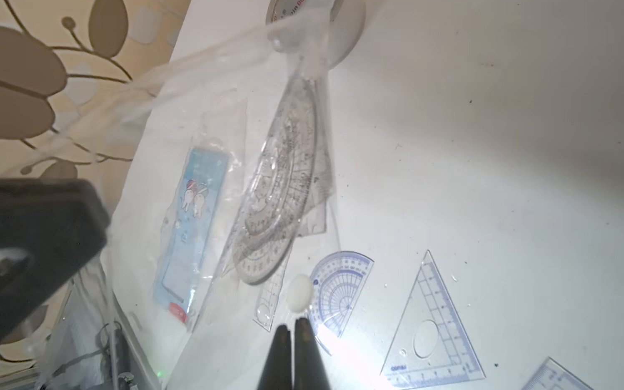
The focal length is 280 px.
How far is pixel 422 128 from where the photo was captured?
246mm

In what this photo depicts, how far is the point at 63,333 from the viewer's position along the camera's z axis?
0.548 meters

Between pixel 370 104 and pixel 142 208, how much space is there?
41.0cm

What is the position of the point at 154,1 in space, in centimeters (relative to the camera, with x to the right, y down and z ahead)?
(-29.4, -33.5, 47.9)

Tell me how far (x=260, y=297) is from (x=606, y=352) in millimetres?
262

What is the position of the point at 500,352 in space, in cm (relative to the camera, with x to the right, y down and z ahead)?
(12.5, 9.8, 20.7)

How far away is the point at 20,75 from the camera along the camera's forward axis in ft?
1.253

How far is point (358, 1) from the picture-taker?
0.282 m

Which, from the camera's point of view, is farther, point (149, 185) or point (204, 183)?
point (149, 185)

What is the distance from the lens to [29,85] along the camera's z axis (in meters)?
0.393

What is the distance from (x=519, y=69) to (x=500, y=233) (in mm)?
113

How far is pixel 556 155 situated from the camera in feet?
0.663

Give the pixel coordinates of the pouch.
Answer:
(183, 64)

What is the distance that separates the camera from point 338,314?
0.265m

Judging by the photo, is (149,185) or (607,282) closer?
(607,282)

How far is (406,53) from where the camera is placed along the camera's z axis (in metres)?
0.260

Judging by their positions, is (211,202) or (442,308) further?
(211,202)

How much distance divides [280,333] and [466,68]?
0.784 feet
